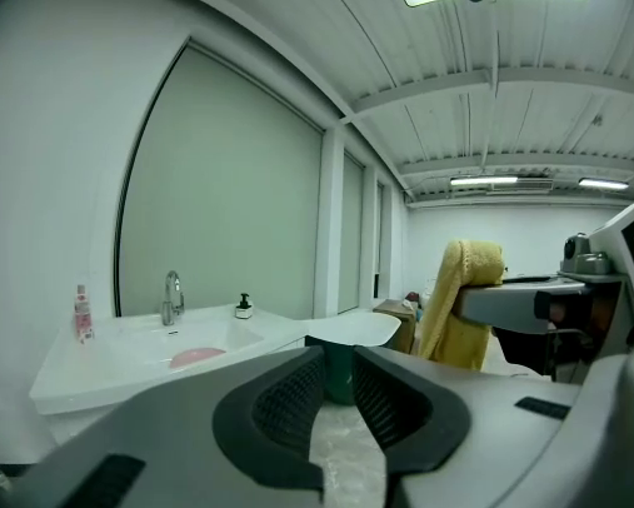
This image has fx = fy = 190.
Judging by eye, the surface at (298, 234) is six feet from the camera.
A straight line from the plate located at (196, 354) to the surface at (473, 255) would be three feet long.
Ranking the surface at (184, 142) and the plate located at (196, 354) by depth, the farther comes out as the surface at (184, 142).
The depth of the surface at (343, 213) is eight feet.
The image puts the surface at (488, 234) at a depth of ten feet.
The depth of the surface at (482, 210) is eleven feet.
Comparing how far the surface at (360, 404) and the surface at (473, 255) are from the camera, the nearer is the surface at (360, 404).
